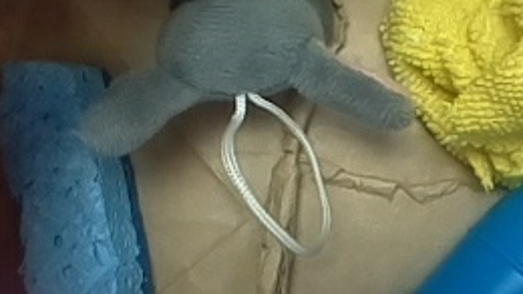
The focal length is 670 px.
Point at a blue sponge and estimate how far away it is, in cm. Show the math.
Position in the image: (81, 222)
Edge pixels: (17, 198), (131, 177)
Apparent size = √((131 - 17)² + (198 - 177)²) = 116 px
Physical size ≈ 3.0 cm
Depth = focal length · physical size / apparent size = 670 · 3.0 / 116 = 17.3 cm
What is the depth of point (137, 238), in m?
0.177
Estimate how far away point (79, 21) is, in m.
0.189
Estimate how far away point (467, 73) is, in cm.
15.0
